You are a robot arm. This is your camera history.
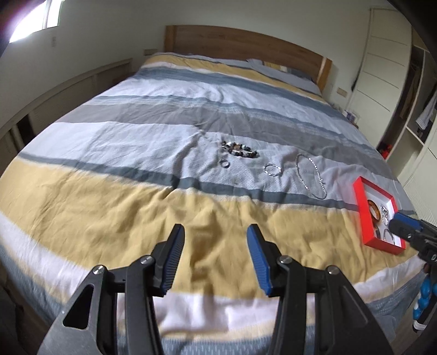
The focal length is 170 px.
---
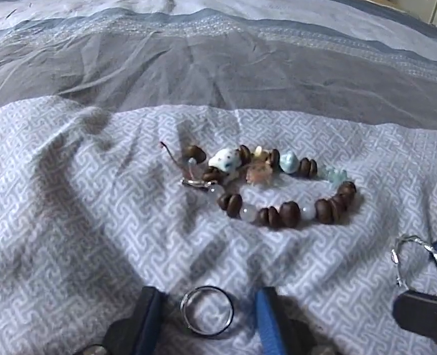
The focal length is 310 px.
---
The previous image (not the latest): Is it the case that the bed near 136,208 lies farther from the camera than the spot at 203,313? Yep
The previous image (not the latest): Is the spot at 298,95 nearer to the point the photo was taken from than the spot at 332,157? Nope
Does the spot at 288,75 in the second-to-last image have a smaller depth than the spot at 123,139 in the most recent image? Nope
